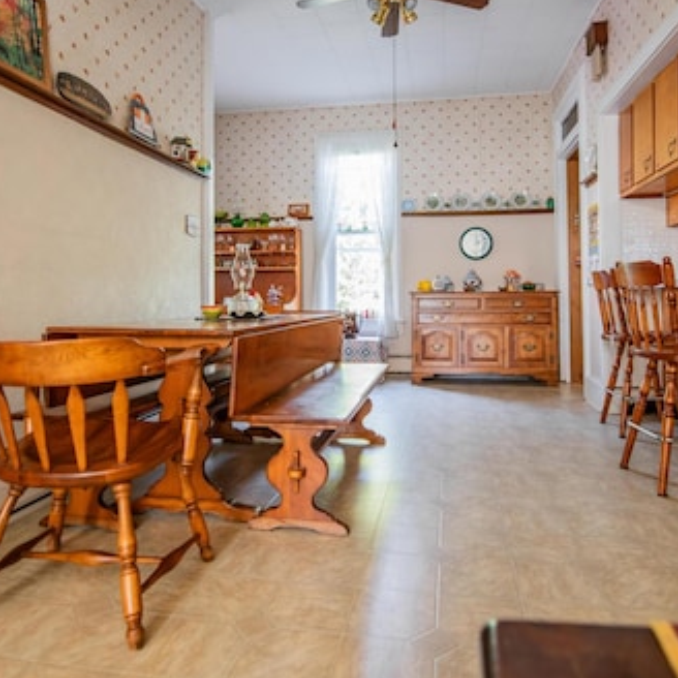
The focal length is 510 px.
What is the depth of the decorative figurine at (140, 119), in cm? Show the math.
Edge pixels: (135, 91), (148, 145)
Real size ≈ 32.3 cm
Size in the image = √((148 − 135)² + (145 − 91)²) = 56 px
Distance from the camera = focal length × real size / size in the image = 510 × 32.3 / 56 = 294.2 cm
